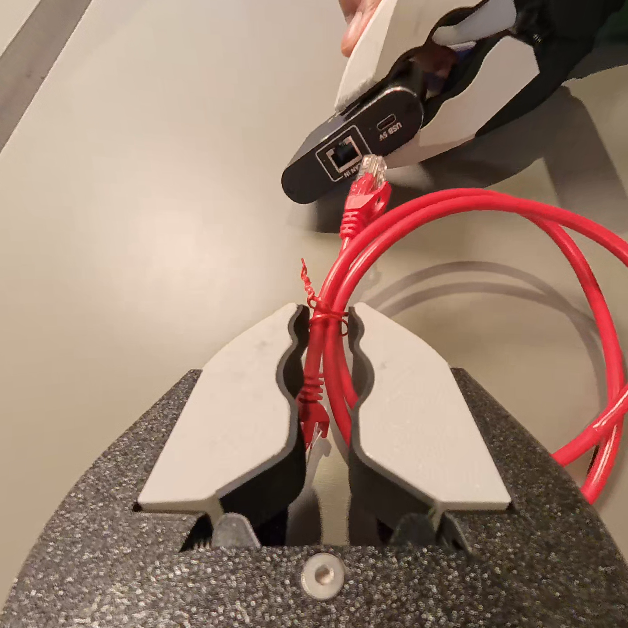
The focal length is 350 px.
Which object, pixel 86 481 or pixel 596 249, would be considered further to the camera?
pixel 596 249

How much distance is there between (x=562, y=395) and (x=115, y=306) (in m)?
0.227

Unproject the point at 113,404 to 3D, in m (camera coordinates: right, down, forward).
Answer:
(-0.094, 0.044, 0.168)

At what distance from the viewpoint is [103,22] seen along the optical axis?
1.046ft

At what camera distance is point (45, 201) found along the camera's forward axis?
230 millimetres

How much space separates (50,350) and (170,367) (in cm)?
6.4

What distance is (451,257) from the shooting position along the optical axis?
0.639 ft

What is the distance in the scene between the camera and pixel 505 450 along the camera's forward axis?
0.069 m

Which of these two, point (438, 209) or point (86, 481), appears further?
point (438, 209)

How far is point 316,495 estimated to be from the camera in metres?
0.144

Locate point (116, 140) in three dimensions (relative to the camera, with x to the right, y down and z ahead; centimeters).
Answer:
(-13.3, -11.6, 25.2)

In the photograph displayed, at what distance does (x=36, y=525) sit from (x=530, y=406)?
8.65 inches

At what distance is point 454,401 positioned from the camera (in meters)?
0.082

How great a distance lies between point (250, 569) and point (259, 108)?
279mm

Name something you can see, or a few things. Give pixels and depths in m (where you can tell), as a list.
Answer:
- grey bench [87, 234]: 0.216 m
- switch [353, 150]: 0.169 m
- free plug [367, 184]: 0.157 m
- bundled red ethernet cord [615, 325]

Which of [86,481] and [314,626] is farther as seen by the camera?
[86,481]

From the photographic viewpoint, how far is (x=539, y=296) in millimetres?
181

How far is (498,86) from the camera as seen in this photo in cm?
17.8
